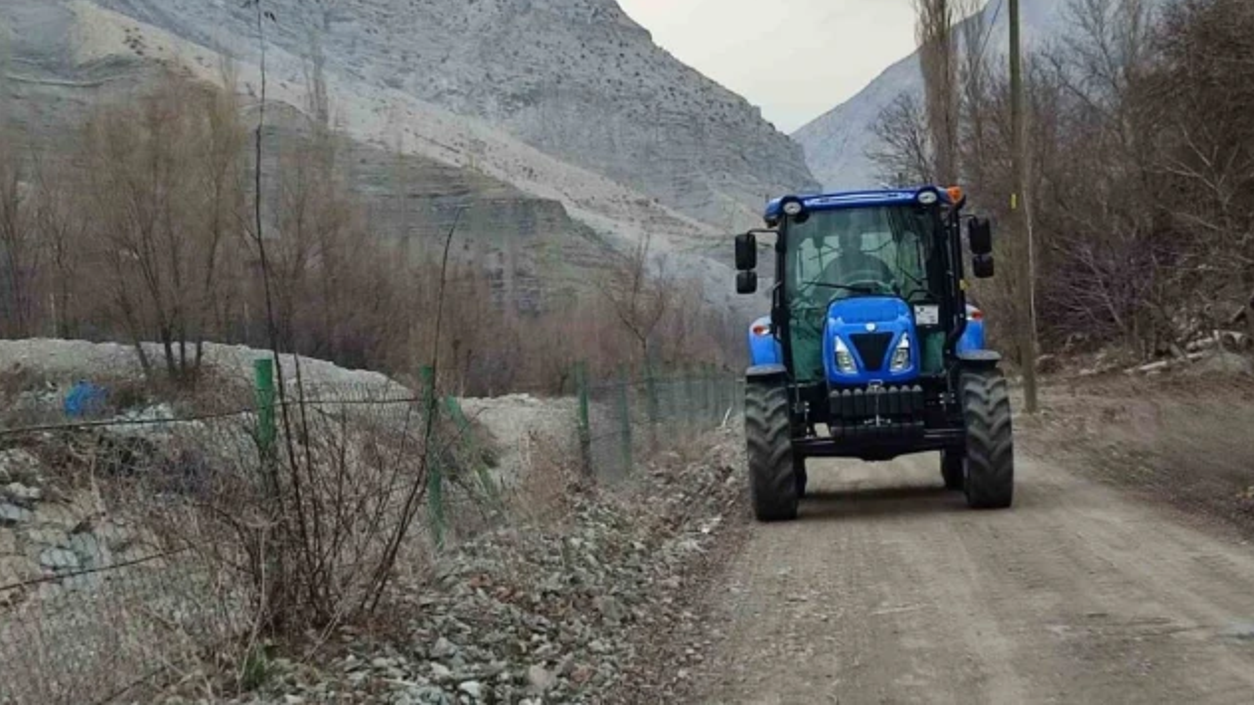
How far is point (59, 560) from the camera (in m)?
6.328
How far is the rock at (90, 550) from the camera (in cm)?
602.3
